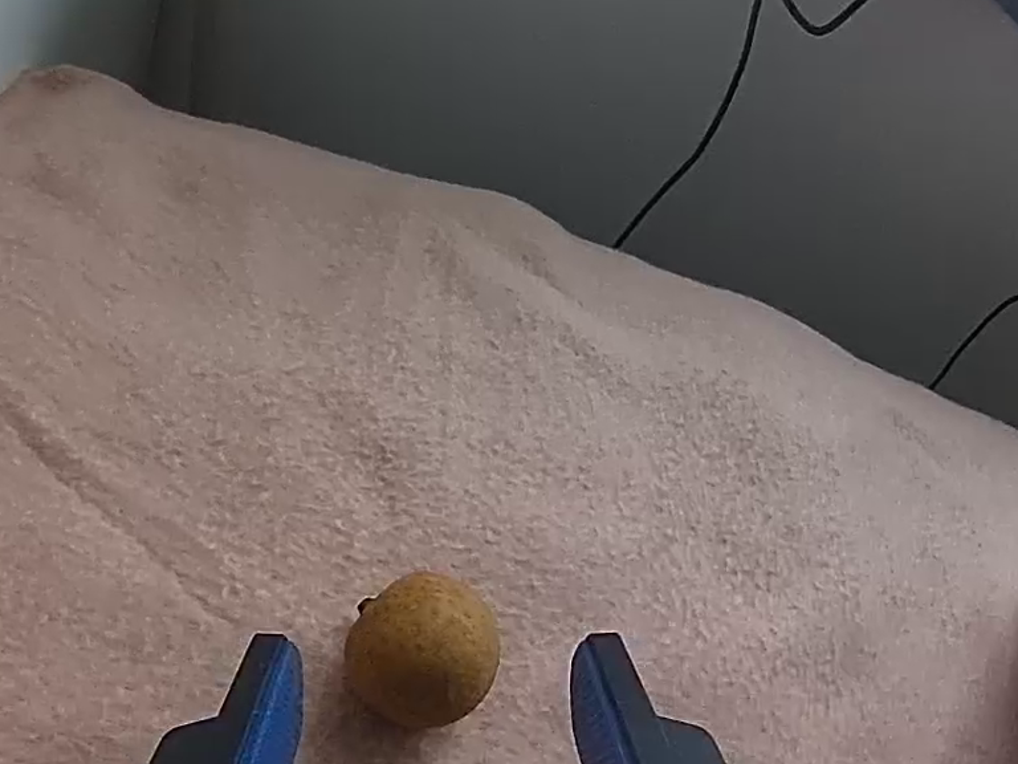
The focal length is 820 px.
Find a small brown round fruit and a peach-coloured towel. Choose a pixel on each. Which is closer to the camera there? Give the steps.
Small brown round fruit: at (420, 655), depth ≈ 13.2 cm
Peach-coloured towel: at (133, 386), depth ≈ 17.1 cm
Compare the depths: 13.2 < 17.1
Closer: small brown round fruit
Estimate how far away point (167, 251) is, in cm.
20.2
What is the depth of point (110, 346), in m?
0.17
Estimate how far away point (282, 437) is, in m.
0.18
